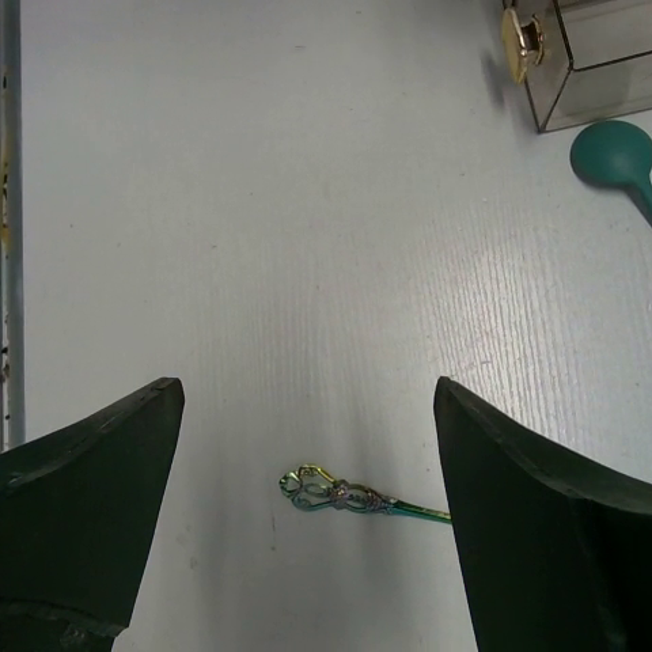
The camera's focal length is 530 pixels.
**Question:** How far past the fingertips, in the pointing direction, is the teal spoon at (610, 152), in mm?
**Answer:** 187

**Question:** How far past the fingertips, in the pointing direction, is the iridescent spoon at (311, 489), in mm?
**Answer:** 41

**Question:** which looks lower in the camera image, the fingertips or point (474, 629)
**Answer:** point (474, 629)

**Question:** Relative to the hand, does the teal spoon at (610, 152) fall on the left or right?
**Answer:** right

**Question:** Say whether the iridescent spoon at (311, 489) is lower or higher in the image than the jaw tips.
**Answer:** lower

